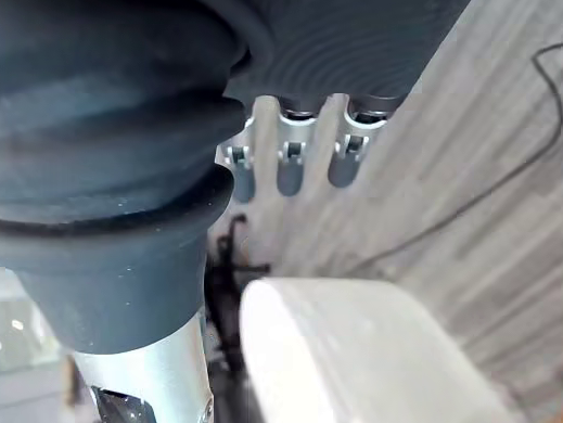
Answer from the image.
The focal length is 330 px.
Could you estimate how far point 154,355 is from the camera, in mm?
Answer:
roughly 77 millimeters
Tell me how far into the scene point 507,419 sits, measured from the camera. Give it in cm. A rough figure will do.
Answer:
roughly 63 centimeters
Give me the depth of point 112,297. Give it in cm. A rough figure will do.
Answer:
roughly 6 centimeters
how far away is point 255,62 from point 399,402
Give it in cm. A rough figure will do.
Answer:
roughly 68 centimeters
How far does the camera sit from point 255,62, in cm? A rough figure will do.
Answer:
roughly 7 centimeters
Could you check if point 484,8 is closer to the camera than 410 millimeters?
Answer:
no
